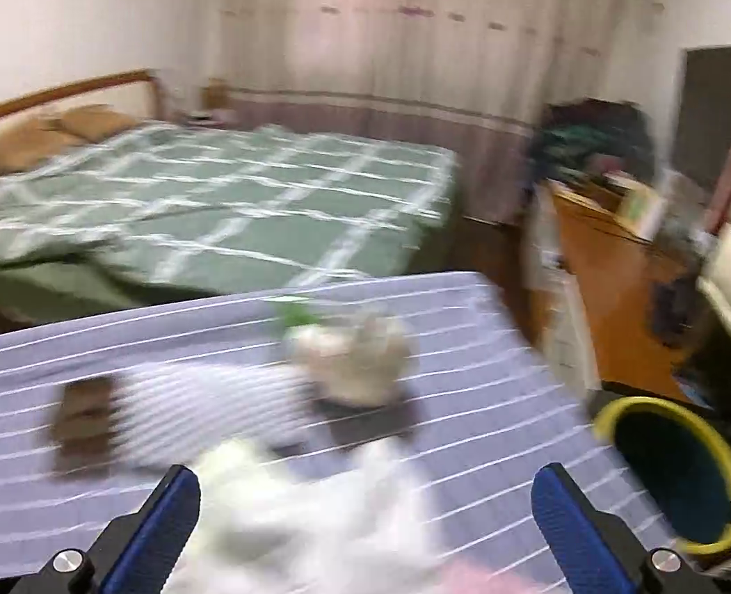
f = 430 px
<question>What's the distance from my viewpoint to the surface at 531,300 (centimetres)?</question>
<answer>Around 178.4 cm</answer>
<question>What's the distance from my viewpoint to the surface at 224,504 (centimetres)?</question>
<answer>Around 22.7 cm</answer>
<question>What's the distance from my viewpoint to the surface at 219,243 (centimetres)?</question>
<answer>Around 99.3 cm</answer>
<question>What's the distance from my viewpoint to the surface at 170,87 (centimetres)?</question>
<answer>Around 274.0 cm</answer>
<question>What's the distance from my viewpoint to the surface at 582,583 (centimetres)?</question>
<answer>Around 6.9 cm</answer>
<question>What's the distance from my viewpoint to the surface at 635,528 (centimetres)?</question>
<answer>Around 25.1 cm</answer>
